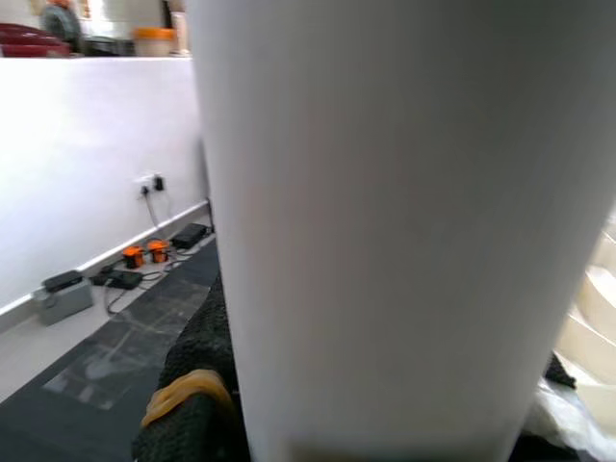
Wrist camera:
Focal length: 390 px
In this photo, does point (436, 415) lie less than 0.04 m from the point the shot was taken from?
Answer: nope
How far is point (453, 426) to point (191, 334)? Use a full sentence.
Answer: Point (453, 426) and point (191, 334) are 0.050 m apart.
For this image, is the camera closer to point (467, 95) or not, when compared with point (191, 334)?
Answer: yep
What's the depth to point (479, 75)? Use a full sentence.
Answer: The estimated depth of point (479, 75) from the camera is 0.047 m.
